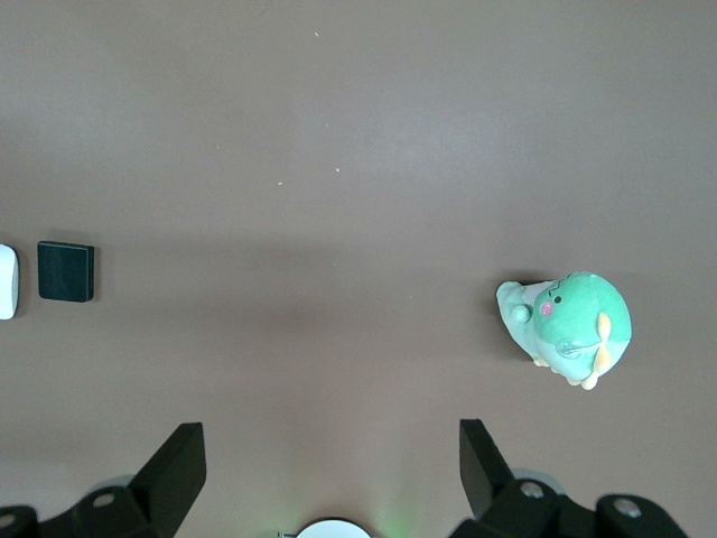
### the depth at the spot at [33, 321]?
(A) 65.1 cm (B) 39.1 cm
A

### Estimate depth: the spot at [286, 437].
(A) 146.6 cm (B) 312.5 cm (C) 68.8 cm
C

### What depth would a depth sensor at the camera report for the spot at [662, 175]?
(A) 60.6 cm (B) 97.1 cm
A

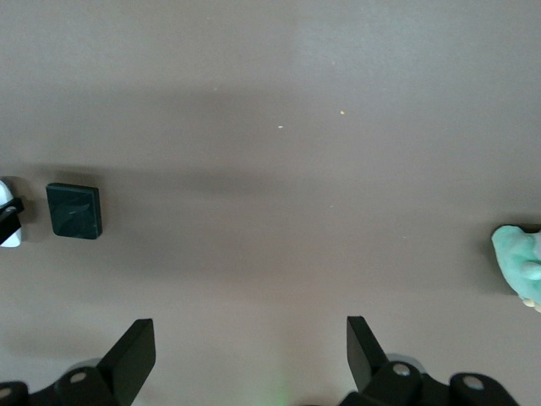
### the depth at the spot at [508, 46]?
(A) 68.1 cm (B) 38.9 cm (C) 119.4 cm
B

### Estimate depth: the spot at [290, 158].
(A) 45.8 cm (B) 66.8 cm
A

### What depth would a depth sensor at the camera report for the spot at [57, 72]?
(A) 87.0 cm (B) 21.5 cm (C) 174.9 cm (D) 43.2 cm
D

